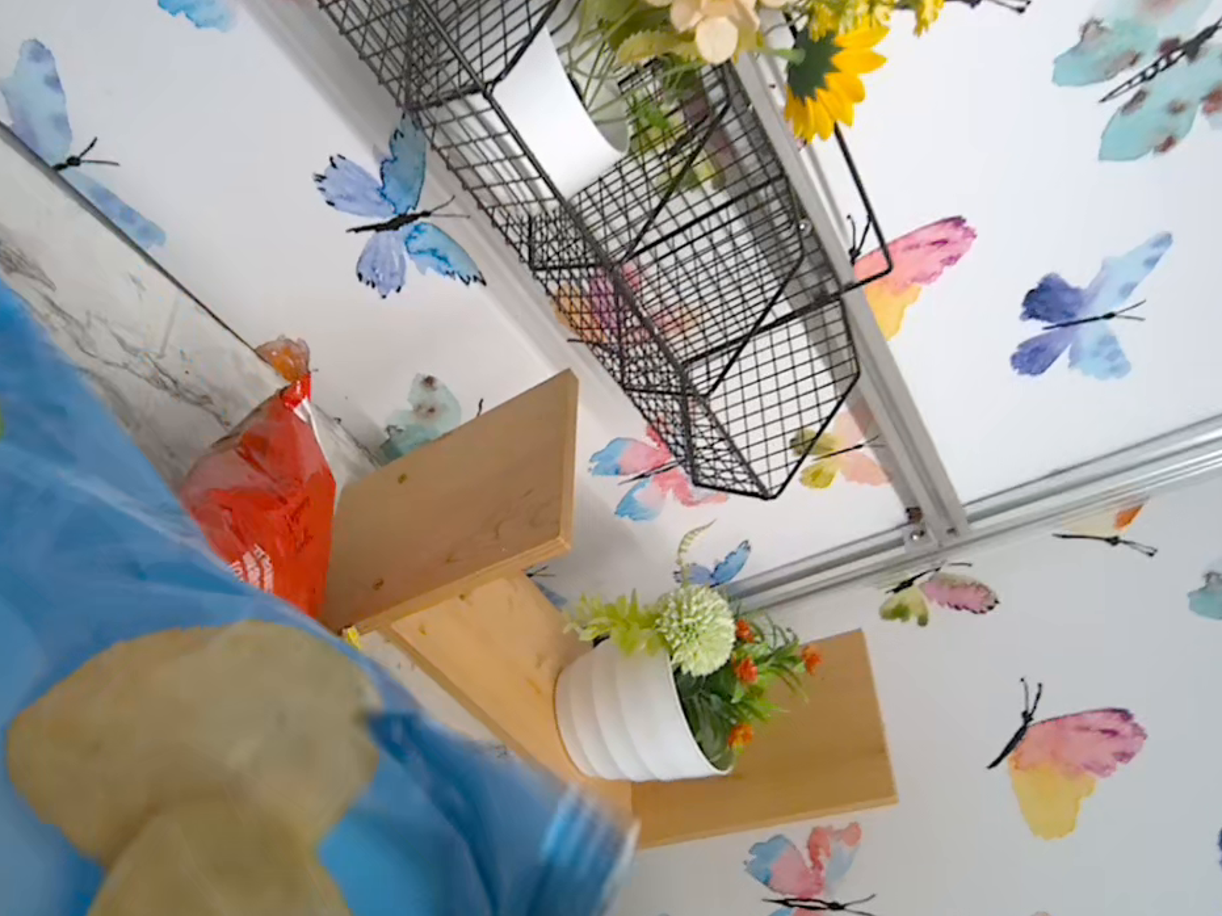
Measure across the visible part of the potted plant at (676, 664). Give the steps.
Real size ~ 17.9 cm
Opposite edges: (572, 759), (738, 610)
Apparent size = sqrt((738 - 572)**2 + (759 - 610)**2) = 223 px
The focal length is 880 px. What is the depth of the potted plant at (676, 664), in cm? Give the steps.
Depth = focal length * real size / apparent size = 880 * 17.9 / 223 = 70.6 cm
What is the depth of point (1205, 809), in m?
0.681
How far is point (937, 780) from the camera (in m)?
0.801
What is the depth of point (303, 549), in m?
0.511
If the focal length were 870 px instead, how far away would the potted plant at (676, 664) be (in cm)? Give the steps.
Depth = focal length * real size / apparent size = 870 * 17.9 / 223 = 69.8 cm
